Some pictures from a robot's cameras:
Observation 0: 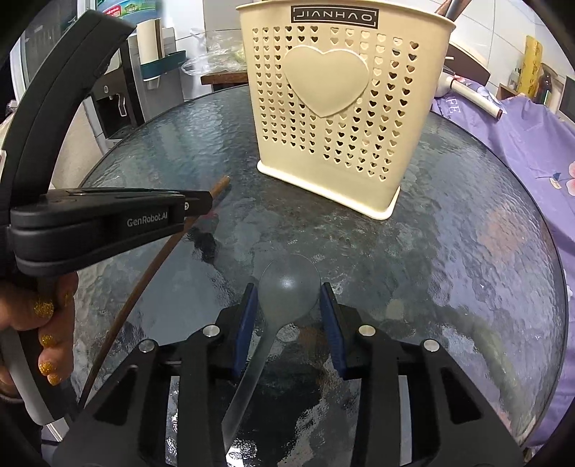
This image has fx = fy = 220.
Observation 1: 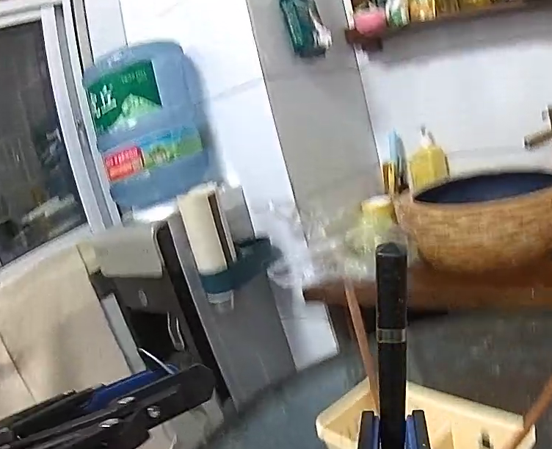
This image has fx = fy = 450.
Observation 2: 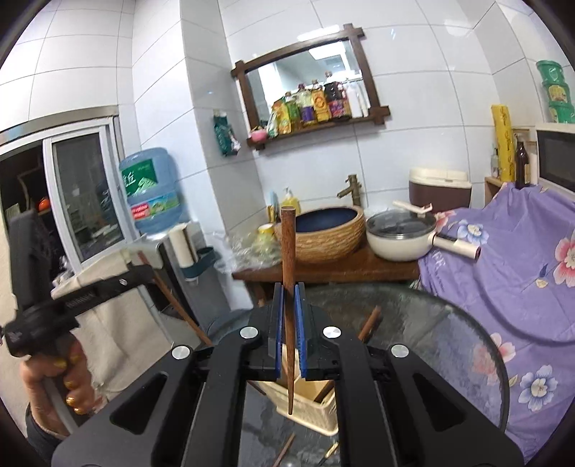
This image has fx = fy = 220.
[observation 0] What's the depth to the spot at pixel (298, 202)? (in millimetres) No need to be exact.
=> 184
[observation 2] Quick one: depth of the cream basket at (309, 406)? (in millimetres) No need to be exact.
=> 219
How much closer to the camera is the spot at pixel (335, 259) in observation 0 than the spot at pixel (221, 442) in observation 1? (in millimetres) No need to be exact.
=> 423
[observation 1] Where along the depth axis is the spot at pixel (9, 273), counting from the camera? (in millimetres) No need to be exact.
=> 1040
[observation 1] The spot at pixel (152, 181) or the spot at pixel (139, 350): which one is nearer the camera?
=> spot at pixel (152, 181)
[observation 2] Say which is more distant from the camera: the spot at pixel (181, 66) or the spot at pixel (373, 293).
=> spot at pixel (181, 66)
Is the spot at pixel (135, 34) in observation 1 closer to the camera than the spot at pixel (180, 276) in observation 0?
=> No.
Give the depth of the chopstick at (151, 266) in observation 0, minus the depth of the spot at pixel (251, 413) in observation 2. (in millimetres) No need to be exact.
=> -189
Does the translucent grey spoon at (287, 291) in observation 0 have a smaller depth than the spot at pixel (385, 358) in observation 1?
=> No.
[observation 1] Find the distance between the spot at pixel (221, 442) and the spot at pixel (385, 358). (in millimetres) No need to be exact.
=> 552
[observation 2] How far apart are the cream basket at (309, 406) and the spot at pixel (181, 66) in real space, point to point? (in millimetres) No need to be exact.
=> 1274
